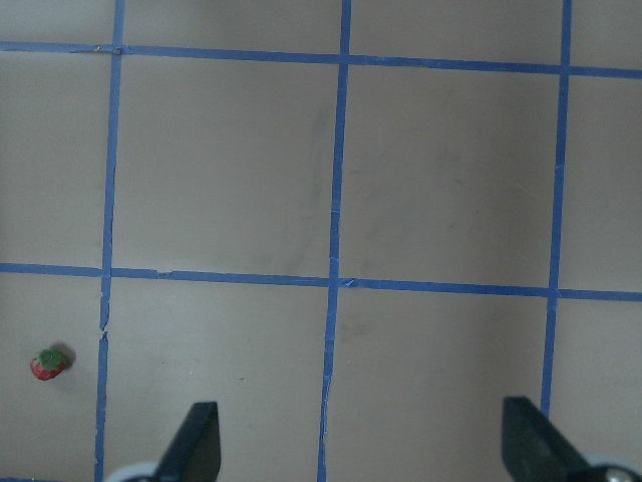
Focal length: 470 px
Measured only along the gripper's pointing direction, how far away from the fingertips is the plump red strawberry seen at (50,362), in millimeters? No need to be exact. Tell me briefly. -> Looks like 309 millimeters.
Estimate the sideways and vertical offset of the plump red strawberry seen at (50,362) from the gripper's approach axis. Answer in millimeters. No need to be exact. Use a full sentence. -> It's 298 millimeters to the left and 99 millimeters down in the gripper's frame.
